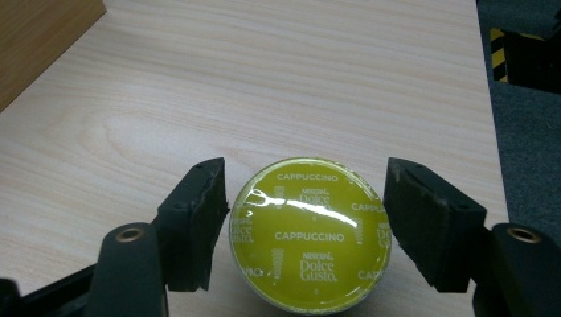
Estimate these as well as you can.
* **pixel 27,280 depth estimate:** 117 mm.
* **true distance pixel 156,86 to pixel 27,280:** 114 mm.
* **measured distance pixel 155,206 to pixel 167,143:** 36 mm.
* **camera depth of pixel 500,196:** 142 mm.
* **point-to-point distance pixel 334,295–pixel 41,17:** 218 mm.
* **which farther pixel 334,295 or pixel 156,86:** Pixel 156,86.
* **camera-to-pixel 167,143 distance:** 154 mm.
